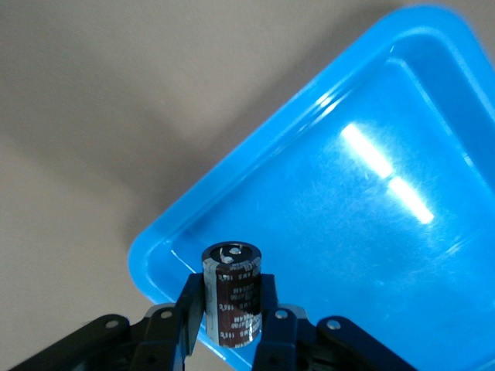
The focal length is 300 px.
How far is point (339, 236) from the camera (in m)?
0.233
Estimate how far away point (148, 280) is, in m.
0.216
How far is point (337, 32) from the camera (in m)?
0.188
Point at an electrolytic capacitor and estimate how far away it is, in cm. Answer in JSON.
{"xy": [230, 271], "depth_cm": 13.6}
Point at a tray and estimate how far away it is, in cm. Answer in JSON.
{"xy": [370, 192], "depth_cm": 22.0}
